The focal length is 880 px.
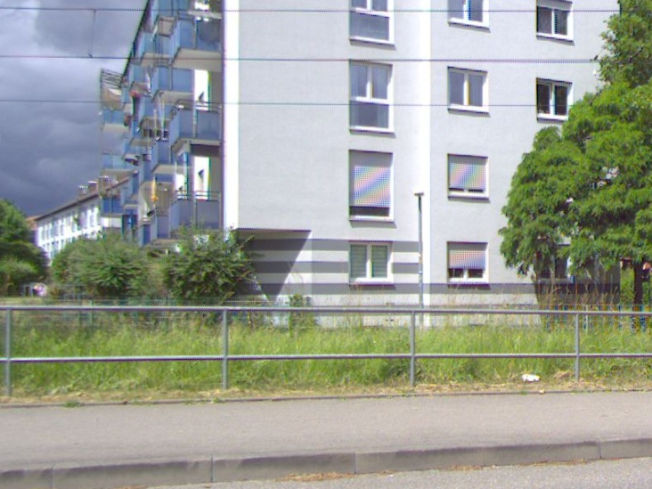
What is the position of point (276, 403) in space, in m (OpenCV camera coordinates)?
(-0.44, 1.46, 8.70)

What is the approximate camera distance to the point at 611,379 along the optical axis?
10.0 metres

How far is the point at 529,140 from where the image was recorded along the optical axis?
26398 millimetres

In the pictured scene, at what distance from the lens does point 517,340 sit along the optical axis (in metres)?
11.1

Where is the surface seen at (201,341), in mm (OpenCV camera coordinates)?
(-1392, 1097, 10882)

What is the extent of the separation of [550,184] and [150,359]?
1606cm

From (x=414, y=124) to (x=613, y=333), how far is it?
17935 mm

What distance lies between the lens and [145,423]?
777 cm

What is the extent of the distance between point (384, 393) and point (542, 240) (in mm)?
15797

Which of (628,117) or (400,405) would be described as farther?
(628,117)

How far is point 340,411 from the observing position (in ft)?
27.3

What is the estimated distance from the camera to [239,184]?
26998 mm

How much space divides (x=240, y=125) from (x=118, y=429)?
2021 centimetres

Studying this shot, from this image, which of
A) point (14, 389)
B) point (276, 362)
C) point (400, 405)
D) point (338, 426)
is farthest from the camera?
point (276, 362)

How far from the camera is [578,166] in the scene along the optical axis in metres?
23.4

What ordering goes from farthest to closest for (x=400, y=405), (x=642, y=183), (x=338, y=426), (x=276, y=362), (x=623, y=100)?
(x=623, y=100) → (x=642, y=183) → (x=276, y=362) → (x=400, y=405) → (x=338, y=426)

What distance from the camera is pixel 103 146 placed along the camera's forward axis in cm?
5951

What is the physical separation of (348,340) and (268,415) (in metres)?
3.08

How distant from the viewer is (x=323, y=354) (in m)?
10.7

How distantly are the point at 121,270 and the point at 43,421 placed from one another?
821 inches

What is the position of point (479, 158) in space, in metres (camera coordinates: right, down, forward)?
(4.98, -2.75, 28.54)

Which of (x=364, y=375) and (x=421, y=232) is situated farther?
(x=421, y=232)

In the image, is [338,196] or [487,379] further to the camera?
[338,196]
